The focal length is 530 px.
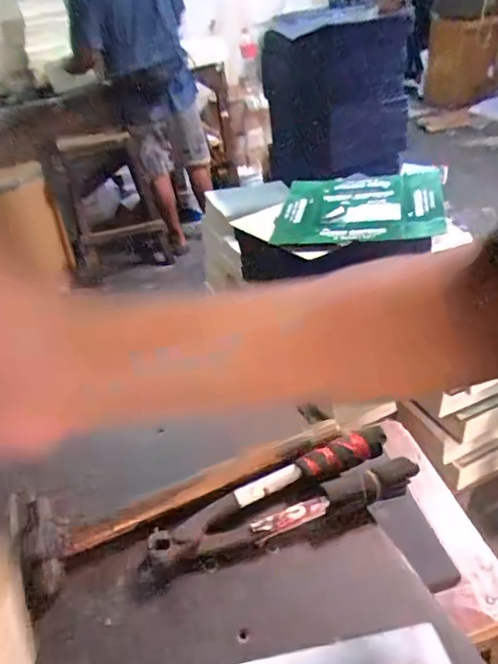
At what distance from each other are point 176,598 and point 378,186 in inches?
34.70

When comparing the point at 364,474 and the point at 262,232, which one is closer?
the point at 364,474

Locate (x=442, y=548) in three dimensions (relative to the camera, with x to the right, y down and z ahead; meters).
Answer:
(0.220, 0.247, 0.598)

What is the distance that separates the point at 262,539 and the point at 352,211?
0.716 meters

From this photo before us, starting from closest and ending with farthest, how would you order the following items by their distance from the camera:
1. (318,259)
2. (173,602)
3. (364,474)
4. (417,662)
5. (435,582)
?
1. (417,662)
2. (173,602)
3. (364,474)
4. (435,582)
5. (318,259)

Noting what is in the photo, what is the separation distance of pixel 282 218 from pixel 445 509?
1.955 ft

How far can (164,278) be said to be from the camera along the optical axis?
2.730 metres

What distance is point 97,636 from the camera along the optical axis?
0.357m

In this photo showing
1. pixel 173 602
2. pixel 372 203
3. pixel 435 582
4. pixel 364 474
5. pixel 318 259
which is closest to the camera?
pixel 173 602

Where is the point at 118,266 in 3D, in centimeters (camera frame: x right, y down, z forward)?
(-68.0, -34.3, 272.8)

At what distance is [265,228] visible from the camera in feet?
3.549

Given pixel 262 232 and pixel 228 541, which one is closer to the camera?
pixel 228 541

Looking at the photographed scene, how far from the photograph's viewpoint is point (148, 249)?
284.1 cm

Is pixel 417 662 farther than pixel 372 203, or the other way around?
pixel 372 203

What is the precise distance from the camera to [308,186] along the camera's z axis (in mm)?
1172

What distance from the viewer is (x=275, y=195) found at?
4.757ft

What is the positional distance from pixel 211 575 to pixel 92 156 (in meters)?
2.688

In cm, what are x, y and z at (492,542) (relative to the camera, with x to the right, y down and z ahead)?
(58.1, 50.2, 125.5)

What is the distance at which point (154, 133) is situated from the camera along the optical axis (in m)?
2.747

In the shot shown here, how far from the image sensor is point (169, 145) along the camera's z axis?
2.714 metres

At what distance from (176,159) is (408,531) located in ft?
8.238

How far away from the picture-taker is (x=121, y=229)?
2677 millimetres

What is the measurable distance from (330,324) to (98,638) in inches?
11.07
